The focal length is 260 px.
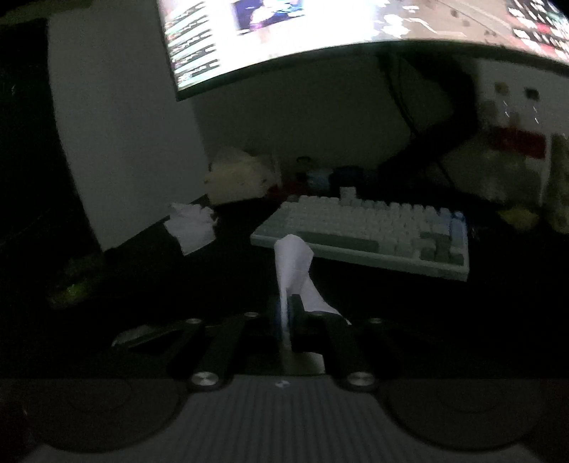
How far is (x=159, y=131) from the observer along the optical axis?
2.717 feet

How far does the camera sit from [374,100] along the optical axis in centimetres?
46.7

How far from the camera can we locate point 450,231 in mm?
315

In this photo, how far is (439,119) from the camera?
0.412 meters

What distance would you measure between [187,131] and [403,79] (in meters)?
0.650

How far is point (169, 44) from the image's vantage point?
1.104 ft

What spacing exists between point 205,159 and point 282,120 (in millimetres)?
311

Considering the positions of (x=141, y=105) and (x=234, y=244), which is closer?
(x=234, y=244)

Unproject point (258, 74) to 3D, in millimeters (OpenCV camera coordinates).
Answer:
(-32, -218, 308)

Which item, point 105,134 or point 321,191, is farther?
point 105,134

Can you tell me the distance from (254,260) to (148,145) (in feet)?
2.557

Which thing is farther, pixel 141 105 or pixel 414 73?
pixel 141 105

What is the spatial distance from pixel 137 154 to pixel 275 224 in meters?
0.826

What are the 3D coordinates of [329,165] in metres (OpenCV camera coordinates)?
(0.112, -0.167, 0.601)

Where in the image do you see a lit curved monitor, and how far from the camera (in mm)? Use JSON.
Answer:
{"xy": [355, 28], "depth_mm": 220}

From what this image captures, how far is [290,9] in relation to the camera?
236 millimetres

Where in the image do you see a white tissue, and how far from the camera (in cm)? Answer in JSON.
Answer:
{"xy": [293, 256], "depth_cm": 14.0}

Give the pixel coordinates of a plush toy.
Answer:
[512,160]

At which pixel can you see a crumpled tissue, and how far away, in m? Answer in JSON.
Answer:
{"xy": [192, 228], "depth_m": 0.456}

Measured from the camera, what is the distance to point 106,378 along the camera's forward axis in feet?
0.156

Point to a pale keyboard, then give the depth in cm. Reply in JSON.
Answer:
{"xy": [373, 234], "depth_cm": 34.8}

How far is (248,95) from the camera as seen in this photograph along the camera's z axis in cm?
61.3
